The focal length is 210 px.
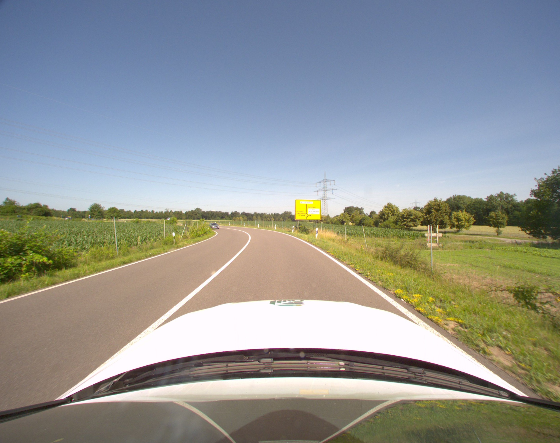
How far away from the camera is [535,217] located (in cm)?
2087

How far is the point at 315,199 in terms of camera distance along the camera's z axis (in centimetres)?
2726

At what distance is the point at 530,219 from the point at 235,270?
32854mm

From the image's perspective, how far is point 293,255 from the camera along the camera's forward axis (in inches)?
377

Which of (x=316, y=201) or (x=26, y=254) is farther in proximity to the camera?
(x=316, y=201)

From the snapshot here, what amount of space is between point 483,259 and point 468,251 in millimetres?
3802

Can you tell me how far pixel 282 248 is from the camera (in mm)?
12294

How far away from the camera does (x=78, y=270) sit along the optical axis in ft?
23.2

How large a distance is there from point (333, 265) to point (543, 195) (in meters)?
27.6

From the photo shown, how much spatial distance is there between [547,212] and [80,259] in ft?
119

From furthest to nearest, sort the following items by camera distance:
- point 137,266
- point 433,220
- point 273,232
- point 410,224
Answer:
point 410,224 → point 433,220 → point 273,232 → point 137,266

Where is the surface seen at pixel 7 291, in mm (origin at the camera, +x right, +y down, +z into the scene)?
(-6285, 1602, 4755)

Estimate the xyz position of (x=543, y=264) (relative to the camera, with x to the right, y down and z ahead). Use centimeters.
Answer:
(1658, 275, 1336)

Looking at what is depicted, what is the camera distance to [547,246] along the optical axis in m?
18.7

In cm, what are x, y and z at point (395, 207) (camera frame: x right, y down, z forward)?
(3079, -357, 5806)

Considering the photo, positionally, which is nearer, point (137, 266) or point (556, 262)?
point (137, 266)

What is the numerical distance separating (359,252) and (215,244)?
10.5 m

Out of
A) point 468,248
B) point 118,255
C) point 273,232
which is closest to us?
point 118,255

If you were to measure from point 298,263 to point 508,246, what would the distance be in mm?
23020

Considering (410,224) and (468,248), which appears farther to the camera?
(410,224)

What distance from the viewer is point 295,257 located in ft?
29.7

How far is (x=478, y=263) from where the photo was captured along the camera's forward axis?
13780 mm

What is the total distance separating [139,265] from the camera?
321 inches
